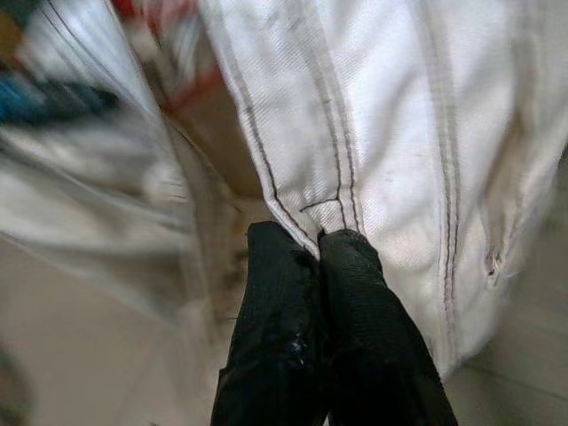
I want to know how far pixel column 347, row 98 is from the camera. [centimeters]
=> That's 9.8 centimeters.
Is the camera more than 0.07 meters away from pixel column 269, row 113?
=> Yes
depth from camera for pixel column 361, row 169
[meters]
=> Around 0.105 meters.
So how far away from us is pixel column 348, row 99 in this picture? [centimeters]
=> Estimated at 9.8 centimeters.
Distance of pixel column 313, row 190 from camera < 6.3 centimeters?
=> No
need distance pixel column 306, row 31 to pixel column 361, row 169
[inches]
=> 1.6 inches or so.
